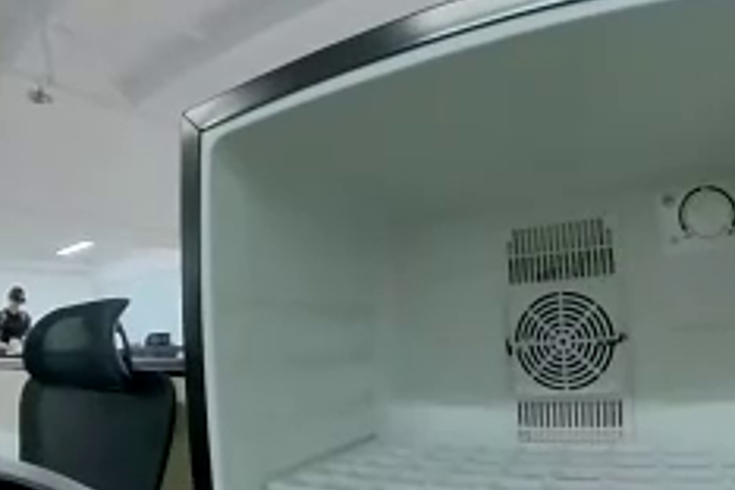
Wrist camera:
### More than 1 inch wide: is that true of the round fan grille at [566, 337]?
yep

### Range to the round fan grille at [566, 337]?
0.375 meters

